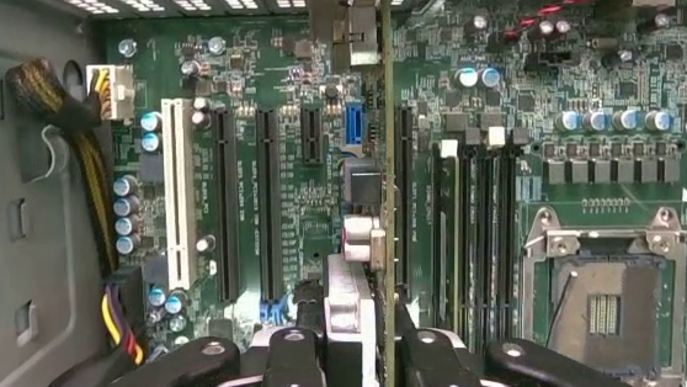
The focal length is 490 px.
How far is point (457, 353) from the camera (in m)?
0.104
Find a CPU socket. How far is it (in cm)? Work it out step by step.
Position in the image: (598, 307)
Endpoints: (522, 299), (684, 300)
Apparent size = sqrt((684 - 522)^2 + (300 - 299)^2) = 162 px
Real size ≈ 7.7 cm
Depth = focal length * real size / apparent size = 490 * 7.7 / 162 = 23.3 cm
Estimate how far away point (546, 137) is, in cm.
22.4
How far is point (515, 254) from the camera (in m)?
0.228
